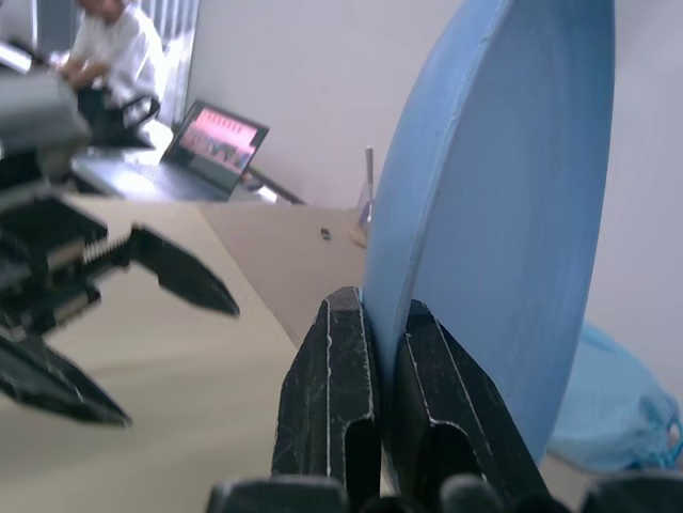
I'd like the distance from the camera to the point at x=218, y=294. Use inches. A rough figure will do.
9

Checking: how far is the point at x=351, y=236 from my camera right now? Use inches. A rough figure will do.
30

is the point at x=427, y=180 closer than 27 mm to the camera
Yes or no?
no

